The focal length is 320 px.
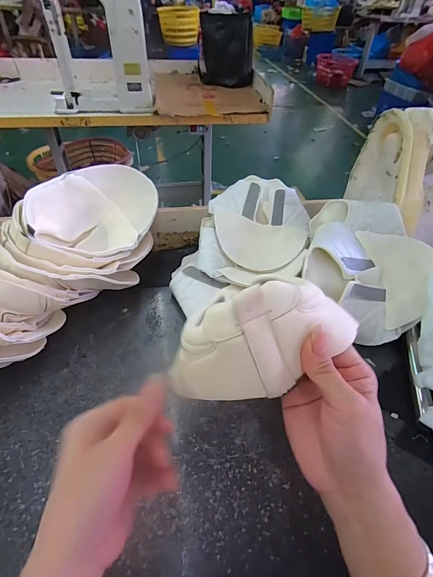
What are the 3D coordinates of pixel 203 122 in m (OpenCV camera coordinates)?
(-0.052, -0.671, 1.304)

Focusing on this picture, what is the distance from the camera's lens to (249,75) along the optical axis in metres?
1.488

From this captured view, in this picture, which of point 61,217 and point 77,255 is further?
point 61,217

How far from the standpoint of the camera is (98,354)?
448 millimetres

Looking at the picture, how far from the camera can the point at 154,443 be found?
230mm

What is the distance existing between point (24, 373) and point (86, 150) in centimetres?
208.7

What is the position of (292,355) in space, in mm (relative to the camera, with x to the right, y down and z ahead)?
(55, 48, 232)

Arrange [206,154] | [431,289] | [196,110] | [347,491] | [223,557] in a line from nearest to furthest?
[347,491] → [223,557] → [431,289] → [196,110] → [206,154]

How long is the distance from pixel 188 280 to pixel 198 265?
33 millimetres

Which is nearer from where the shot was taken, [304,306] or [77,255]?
[304,306]

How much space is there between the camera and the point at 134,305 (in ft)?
1.671

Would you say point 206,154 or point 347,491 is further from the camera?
point 206,154

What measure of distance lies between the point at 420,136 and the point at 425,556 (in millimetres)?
506

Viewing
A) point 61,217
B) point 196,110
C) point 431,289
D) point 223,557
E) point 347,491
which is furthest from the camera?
point 196,110

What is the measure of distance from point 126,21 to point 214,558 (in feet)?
4.730

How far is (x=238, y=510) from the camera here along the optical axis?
32.7 cm

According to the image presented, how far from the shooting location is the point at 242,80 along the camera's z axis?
4.898 feet

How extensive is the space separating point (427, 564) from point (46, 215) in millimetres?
573

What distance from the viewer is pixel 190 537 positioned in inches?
12.21

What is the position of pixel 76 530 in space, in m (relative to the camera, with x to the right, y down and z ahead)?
(-0.083, 0.144, 0.192)

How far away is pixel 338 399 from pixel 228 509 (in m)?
0.198

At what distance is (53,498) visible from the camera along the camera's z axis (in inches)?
8.08

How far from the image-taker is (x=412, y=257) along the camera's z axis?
496 mm
